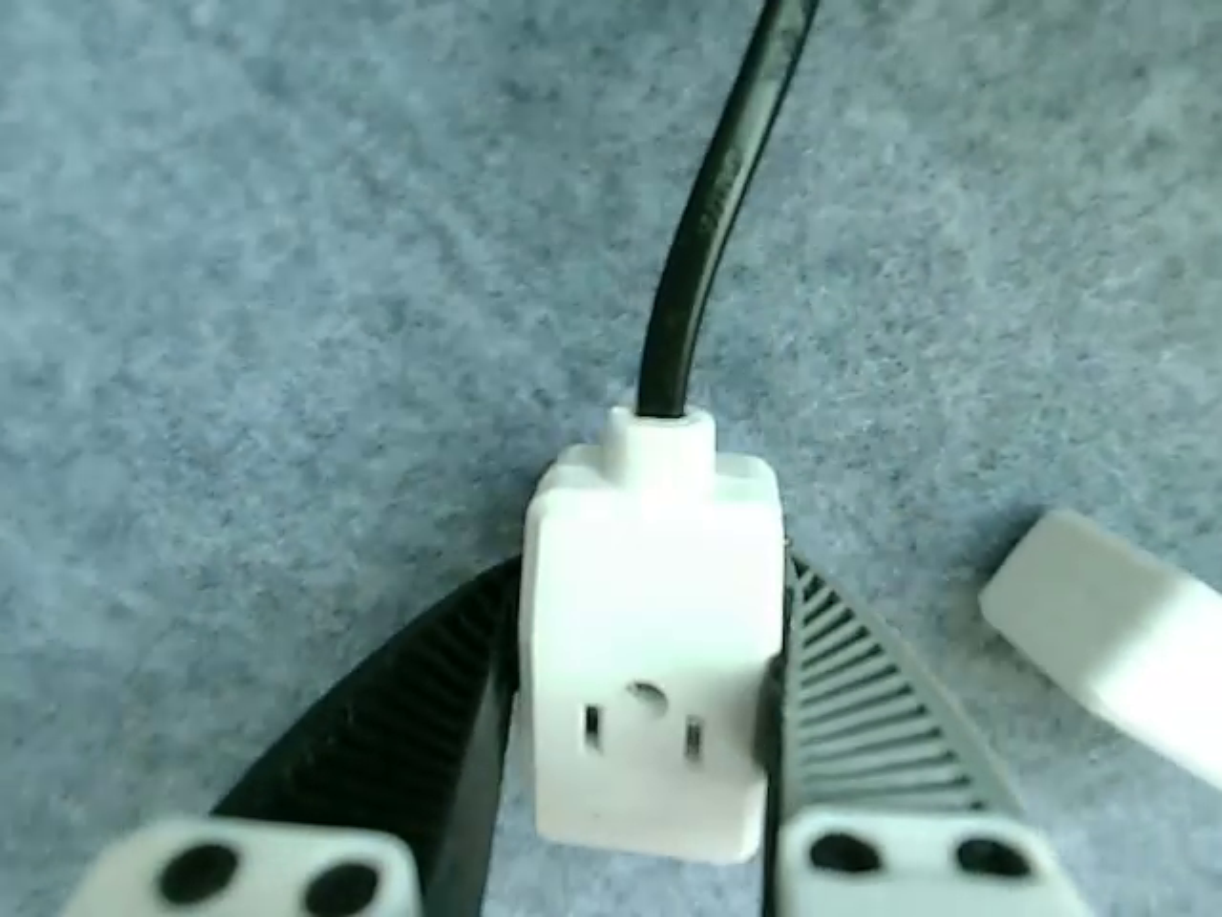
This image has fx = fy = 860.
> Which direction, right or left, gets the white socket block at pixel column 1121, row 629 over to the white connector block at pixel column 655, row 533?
Left
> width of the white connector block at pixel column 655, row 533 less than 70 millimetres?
Yes
